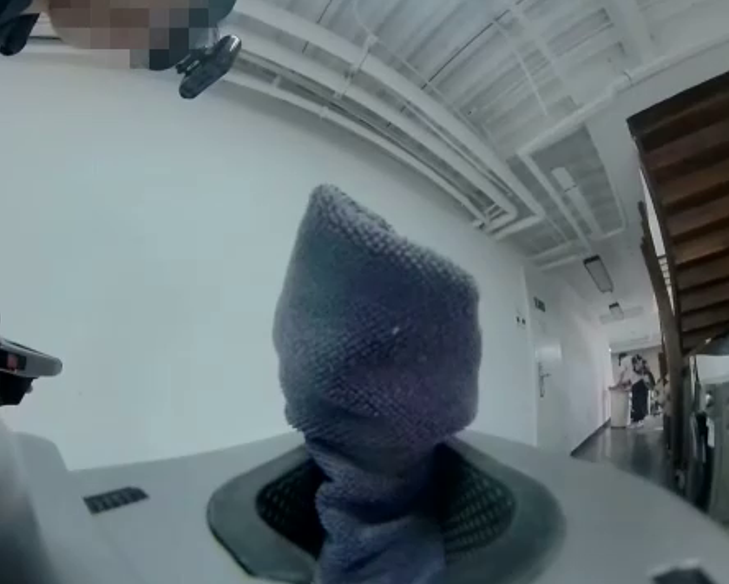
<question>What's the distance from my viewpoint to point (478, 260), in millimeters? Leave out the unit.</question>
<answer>1780</answer>
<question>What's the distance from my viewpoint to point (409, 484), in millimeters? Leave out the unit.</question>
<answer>71</answer>
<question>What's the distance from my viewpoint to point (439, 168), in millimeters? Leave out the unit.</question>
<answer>1565</answer>
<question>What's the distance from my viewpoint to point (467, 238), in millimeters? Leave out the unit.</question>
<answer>1776</answer>
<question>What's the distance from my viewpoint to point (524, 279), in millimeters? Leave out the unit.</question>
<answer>2141</answer>
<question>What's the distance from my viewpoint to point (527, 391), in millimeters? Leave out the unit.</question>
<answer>1694</answer>
